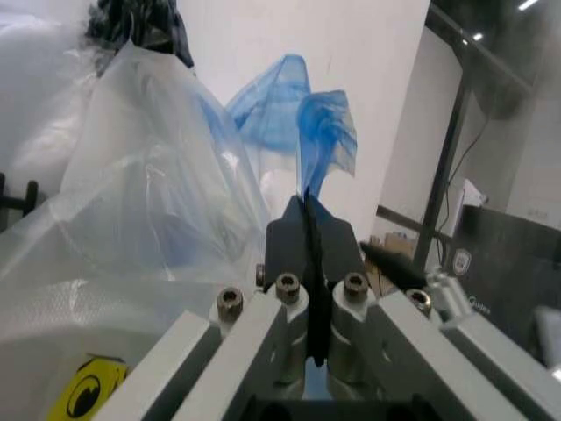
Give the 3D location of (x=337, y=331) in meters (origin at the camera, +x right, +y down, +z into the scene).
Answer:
(0.018, 0.028, 0.088)

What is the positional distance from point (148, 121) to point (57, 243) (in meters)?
0.097

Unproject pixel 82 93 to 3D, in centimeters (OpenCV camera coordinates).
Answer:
(-15.1, -6.9, 21.5)

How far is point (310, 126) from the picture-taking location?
0.497ft

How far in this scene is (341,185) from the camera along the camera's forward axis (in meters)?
0.510

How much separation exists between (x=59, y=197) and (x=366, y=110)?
1.512 feet

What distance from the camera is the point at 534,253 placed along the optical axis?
0.520 meters

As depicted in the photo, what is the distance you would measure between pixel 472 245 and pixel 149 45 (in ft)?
2.115

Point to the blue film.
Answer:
(324,140)

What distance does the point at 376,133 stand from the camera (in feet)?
1.795

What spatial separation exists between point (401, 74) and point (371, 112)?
10.7cm

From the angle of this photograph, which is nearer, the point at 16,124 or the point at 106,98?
the point at 16,124

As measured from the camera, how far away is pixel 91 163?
22.3 cm

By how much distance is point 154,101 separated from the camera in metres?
0.237

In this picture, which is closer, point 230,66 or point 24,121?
point 24,121

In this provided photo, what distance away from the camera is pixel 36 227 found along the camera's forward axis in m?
0.203

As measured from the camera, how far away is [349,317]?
0.084m

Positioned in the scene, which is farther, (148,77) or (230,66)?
(230,66)
